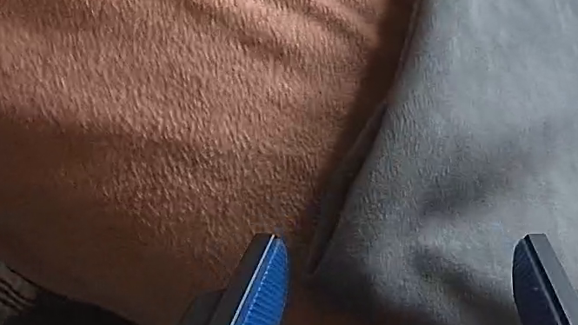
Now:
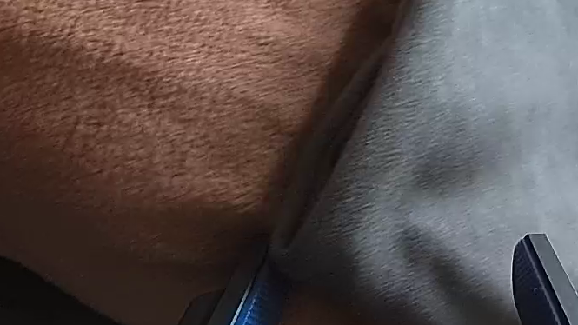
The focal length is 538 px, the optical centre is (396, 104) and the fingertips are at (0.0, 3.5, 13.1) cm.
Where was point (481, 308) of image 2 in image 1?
[497, 313]
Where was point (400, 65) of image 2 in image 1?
[400, 108]
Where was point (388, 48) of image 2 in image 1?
[393, 93]
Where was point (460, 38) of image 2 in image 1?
[460, 74]
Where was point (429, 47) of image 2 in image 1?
[427, 88]
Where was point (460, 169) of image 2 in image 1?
[467, 191]
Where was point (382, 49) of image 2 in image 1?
[389, 94]
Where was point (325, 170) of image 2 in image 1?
[339, 206]
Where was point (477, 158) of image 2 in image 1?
[485, 179]
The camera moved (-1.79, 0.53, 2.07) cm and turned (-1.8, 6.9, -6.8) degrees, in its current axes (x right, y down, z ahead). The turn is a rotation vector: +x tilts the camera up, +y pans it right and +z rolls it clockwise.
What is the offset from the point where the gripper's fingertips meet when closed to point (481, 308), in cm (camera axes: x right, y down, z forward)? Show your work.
Same point in image 1: (497, 313)
Lens distortion: large, but it has little effect on this depth
With the camera's turn undone = (497, 313) rotated by (1.8, -6.9, 6.8) degrees = (407, 298)
Shift in x = 407 - 481 = -74 px
Pixels from centre = 407 - 396 = 11 px
Depth = (focal length * move right - pixels from centre * move ahead) / shift = (538 * (-1.79) - 11 * 2.07) / (-74) = (-963.02 - 22.77) / (-74) = -985.79 / (-74) = 13.3 cm
Right of the camera: about 2.2 cm
Down from the camera: about 5.4 cm
From the fingertips = (right, down, depth) - fingertips = (2.2, 5.4, 13.3) - (0.0, 3.5, 13.1) = (2.2, 1.9, 0.2) cm
Would closing now pinch that exact spot? no
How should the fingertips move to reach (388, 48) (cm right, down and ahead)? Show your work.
Same point in image 1: (393, 93)
Lens distortion: small
With the camera's turn undone = (393, 93) rotated by (1.8, -6.9, 6.8) degrees = (330, 72)
Shift in x = 330 - 388 = -58 px
Pixels from centre = 330 - 396 = -66 px
Depth = (focal length * move right - pixels from centre * move ahead) / shift = (538 * (-1.79) - (-66) * 2.07) / (-58) = (-963.02 - (-136.62)) / (-58) = -826.4 / (-58) = 14.2 cm
Right of the camera = (x - centre x) * depth / focal length = (388 - 396) * 14.2 / 538 = -0.2 cm
Down from the camera = (y - centre y) * depth / focal length = (48 - 104) * 14.2 / 538 = -1.5 cm
From the fingertips = (right, down, depth) - fingertips = (-0.2, -1.5, 14.2) - (0.0, 3.5, 13.1) = (-0.2, -5.0, 1.1) cm
Would closing now pinch that exact spot? no
